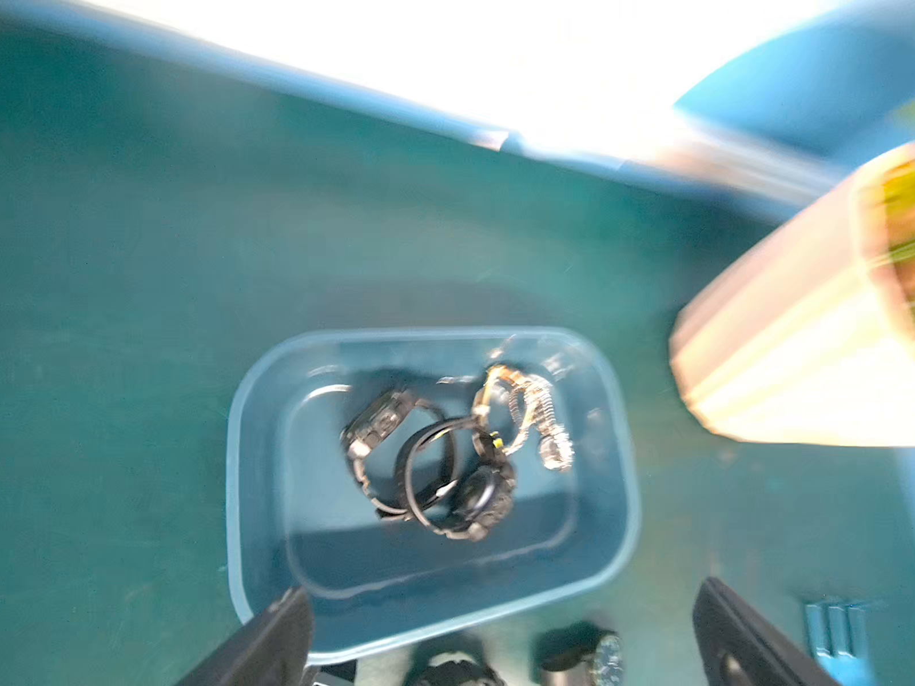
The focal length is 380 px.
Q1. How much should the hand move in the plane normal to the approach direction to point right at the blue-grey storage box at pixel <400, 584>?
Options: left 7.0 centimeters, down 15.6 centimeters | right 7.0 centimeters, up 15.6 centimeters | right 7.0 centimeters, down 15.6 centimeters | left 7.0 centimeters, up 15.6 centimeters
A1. left 7.0 centimeters, down 15.6 centimeters

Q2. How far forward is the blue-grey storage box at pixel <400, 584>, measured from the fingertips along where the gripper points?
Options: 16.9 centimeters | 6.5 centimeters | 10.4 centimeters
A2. 10.4 centimeters

